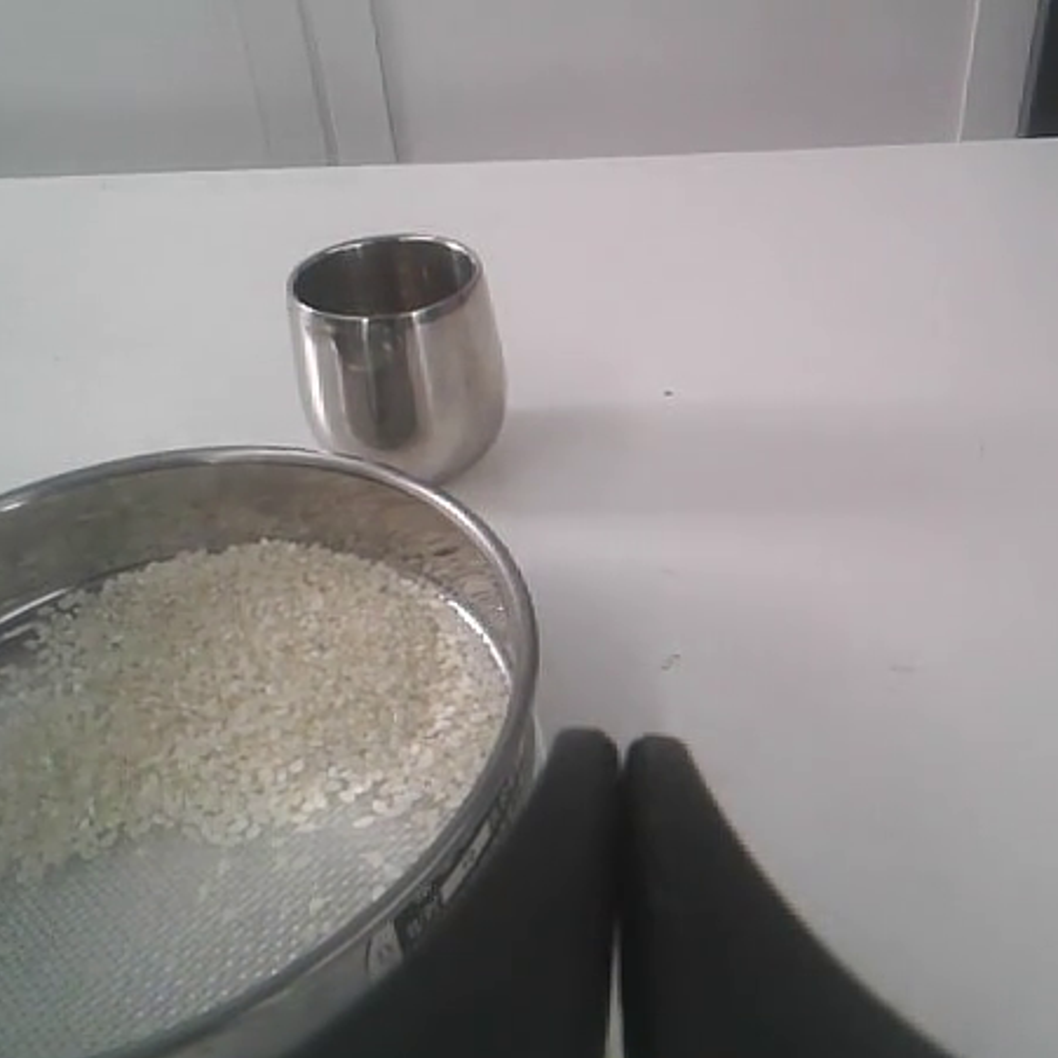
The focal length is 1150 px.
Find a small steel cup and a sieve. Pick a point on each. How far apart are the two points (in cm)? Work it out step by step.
Small steel cup: pixel (418, 376), depth ≈ 39.9 cm
Sieve: pixel (111, 991), depth ≈ 27.1 cm
Difference across the image ≈ 16.6 cm
Depth difference = 39.9 - 27.1 = 12.8 cm
Total distance = √(difference across the image² + depth difference²) = √(16.6² + 12.8²) = 21.0 cm
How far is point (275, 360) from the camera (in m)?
0.526
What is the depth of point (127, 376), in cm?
52.1
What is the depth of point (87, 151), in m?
1.124
